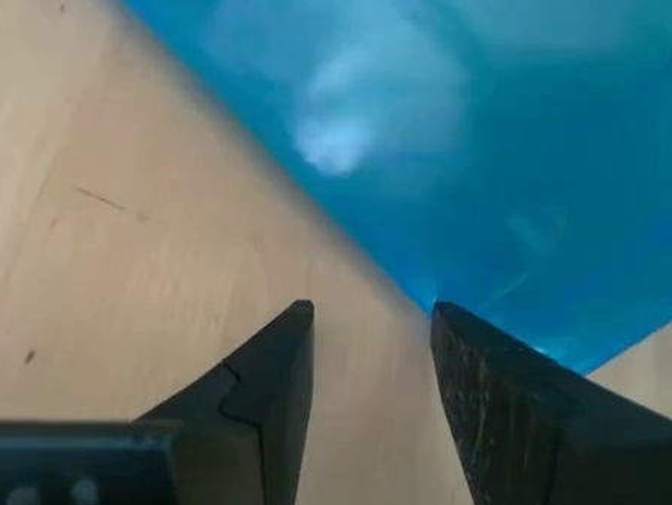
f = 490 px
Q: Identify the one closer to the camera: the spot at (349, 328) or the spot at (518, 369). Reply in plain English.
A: The spot at (518, 369).
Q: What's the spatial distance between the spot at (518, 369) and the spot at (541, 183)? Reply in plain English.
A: roughly 0.053 m
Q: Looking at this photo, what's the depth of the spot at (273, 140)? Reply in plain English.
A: Roughly 0.121 m.
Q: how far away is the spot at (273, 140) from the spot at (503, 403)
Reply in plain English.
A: Somewhere around 0.080 m.
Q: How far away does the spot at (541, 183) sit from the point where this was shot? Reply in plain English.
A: Depth: 0.113 m.
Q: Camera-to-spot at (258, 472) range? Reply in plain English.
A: It's roughly 0.064 m from the lens.
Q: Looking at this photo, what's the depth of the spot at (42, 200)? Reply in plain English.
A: I'd say 0.104 m.
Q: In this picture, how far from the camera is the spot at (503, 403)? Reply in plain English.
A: Somewhere near 0.075 m.
